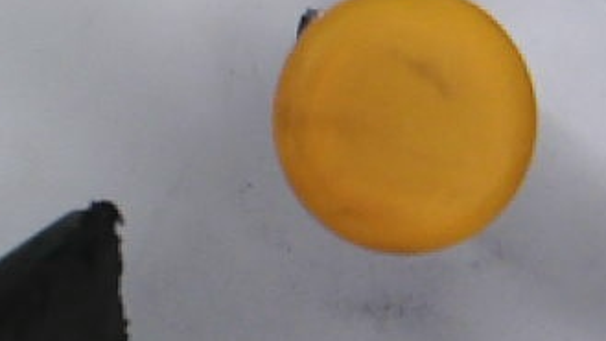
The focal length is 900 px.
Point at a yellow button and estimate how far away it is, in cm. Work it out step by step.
Position in the image: (404, 118)
Opposite edges: (273, 118), (536, 118)
Size in pixels = 536 − 273 = 263 px
Actual size ≈ 3.8 cm
Depth = focal length × actual size ÷ size in pixels = 900 × 3.8 ÷ 263 = 13.0 cm
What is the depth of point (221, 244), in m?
0.197
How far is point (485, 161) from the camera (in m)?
0.129
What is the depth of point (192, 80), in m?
0.197
